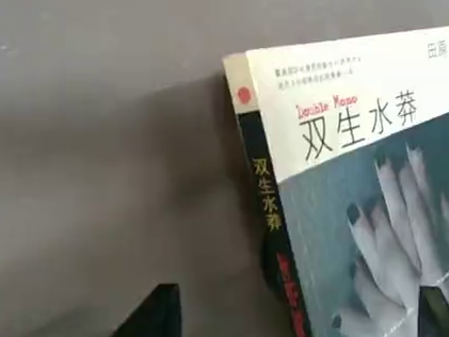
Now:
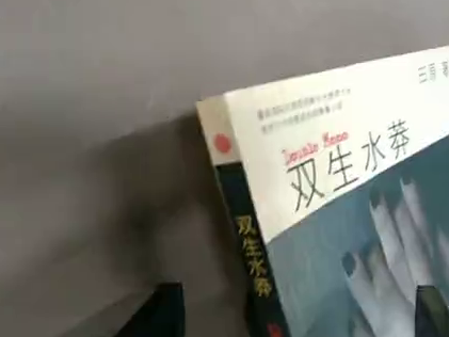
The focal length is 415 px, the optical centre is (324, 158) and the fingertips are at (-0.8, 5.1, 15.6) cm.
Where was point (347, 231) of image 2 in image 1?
[353, 185]
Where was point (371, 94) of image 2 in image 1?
[381, 64]
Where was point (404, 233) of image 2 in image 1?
[408, 194]
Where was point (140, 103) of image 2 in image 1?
[173, 64]
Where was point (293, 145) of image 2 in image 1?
[306, 102]
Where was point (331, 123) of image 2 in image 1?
[341, 86]
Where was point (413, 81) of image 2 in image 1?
[422, 56]
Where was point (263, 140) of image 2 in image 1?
[279, 94]
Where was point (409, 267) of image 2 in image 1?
[410, 225]
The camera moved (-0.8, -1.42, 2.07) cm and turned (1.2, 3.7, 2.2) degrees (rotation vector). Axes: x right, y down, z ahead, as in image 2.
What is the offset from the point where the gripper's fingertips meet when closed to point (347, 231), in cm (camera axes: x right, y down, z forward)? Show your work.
Match in image 1: (353, 185)
Lens distortion: small
Without the rotation = (353, 185) rotated by (-1.2, -3.7, -2.2) degrees = (327, 193)
Shift in y = 193 - 231 = -38 px
Pixels from centre = 193 - 158 = 35 px
Depth = (focal length * move down - pixels from centre * move ahead) / shift = (415 * (-1.42) - 35 * 2.07) / (-38) = (-589.3 - 72.45) / (-38) = -661.75 / (-38) = 17.4 cm
Right of the camera = (x - centre x) * depth / focal length = (347 - 324) * 17.4 / 415 = 1.0 cm
Down from the camera = (y - centre y) * depth / focal length = (231 - 158) * 17.4 / 415 = 3.1 cm
From the fingertips = (right, down, depth) - fingertips = (1.0, 3.1, 17.4) - (-0.8, 5.1, 15.6) = (1.8, -2.0, 1.8) cm
Is that point where the fingertips would close? no
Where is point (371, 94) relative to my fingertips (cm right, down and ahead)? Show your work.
Match in image 1: (381, 64)
Lens distortion: small
Without the rotation = (381, 64) rotated by (-1.2, -3.7, -2.2) degrees = (350, 72)
Shift in y = 72 - 94 = -22 px
Pixels from centre = 72 - 158 = -86 px
Depth = (focal length * move down - pixels from centre * move ahead) / shift = (415 * (-1.42) - (-86) * 2.07) / (-22) = (-589.3 - (-178.02)) / (-22) = -411.28 / (-22) = 18.7 cm
Right of the camera = (x - centre x) * depth / focal length = (371 - 324) * 18.7 / 415 = 2.1 cm
Down from the camera = (y - centre y) * depth / focal length = (94 - 158) * 18.7 / 415 = -2.9 cm
From the fingertips = (right, down, depth) - fingertips = (2.1, -2.9, 18.7) - (-0.8, 5.1, 15.6) = (2.9, -8.0, 3.1) cm
Is that point where the fingertips would close? no
